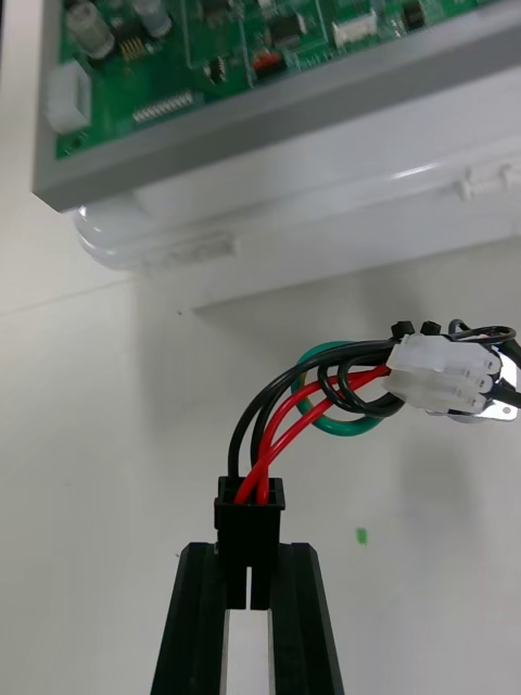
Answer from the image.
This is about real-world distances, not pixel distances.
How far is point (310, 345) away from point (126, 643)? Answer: Roughly 8.4 in
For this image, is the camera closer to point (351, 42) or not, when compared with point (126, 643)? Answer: Yes
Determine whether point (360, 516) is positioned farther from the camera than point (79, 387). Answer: No
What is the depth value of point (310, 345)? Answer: Roughly 10.8 in
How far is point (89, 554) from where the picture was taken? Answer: Roughly 10.8 in
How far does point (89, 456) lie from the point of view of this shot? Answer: Roughly 11.6 in
